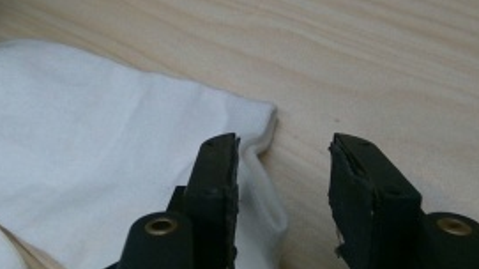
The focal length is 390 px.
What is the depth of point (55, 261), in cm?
13.4
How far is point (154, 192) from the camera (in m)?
0.130
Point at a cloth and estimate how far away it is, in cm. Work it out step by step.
Position in the image: (59, 137)
Edges: (53, 257), (161, 75)
Size in the image = √((161 − 53)² + (257 − 75)²) = 212 px
Physical size ≈ 8.1 cm
Distance from the camera = focal length × physical size ÷ size in the image = 390 × 8.1 ÷ 212 = 14.9 cm
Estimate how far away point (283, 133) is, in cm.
14.3
